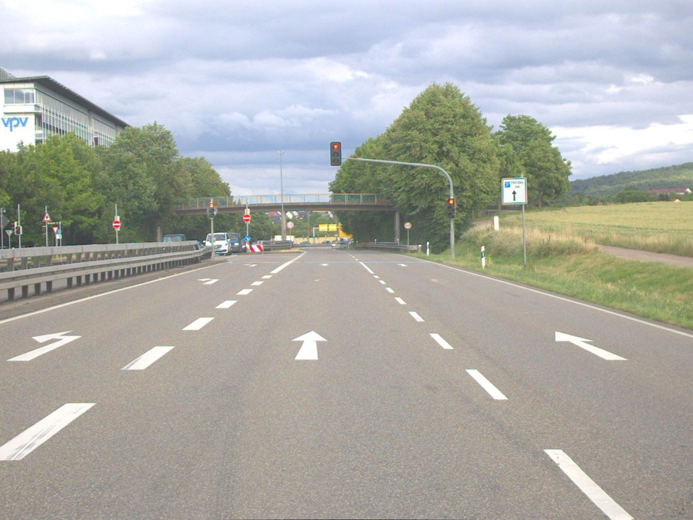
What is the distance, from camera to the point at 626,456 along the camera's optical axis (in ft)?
32.9

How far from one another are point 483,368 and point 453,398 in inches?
118

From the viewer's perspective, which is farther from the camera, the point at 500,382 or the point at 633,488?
the point at 500,382

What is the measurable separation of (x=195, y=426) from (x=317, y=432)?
1001mm

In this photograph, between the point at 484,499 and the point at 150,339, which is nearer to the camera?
the point at 484,499

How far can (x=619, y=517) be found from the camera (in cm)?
788

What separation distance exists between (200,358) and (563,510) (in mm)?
9660

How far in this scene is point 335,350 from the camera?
60.8 feet

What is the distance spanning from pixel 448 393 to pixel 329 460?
4.19 metres

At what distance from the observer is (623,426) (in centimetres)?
1151

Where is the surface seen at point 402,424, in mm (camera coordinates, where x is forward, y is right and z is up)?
(11581, 436, -1275)

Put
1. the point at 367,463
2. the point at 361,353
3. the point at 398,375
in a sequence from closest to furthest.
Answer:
the point at 367,463
the point at 398,375
the point at 361,353

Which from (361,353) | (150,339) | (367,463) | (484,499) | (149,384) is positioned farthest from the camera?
(150,339)

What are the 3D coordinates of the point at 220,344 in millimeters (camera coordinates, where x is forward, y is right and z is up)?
(19568, -1665, -1112)

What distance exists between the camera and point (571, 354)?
1822cm

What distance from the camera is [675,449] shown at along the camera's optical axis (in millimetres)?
10276

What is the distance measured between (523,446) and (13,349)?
9.86m

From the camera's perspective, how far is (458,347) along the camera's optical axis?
19.0 meters

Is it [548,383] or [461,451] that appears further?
[548,383]

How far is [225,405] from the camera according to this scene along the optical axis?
42.2ft

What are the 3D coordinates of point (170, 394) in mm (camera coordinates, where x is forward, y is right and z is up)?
(13545, -1602, -1221)

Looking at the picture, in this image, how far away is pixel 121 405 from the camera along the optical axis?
12812mm

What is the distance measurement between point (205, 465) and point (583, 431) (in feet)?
10.5
